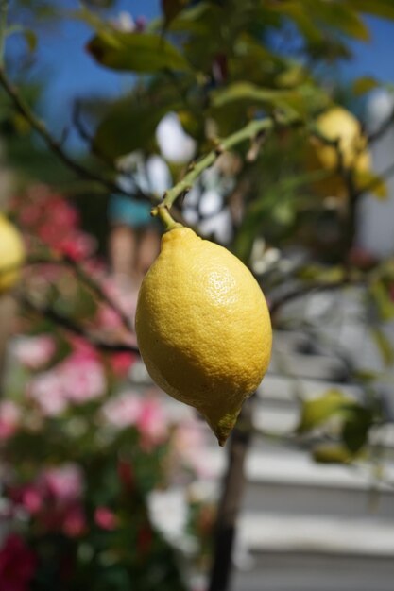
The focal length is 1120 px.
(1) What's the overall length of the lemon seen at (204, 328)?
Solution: roughly 92 mm
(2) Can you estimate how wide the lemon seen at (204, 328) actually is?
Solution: roughly 56 mm
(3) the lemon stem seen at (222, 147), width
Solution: roughly 6 mm
